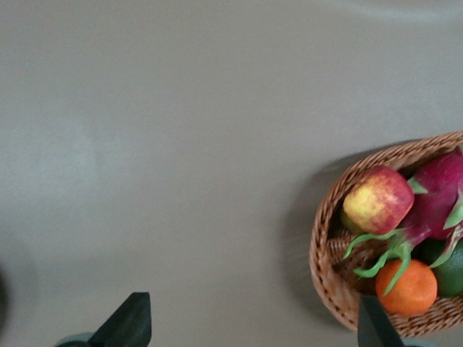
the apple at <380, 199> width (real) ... 5.9cm
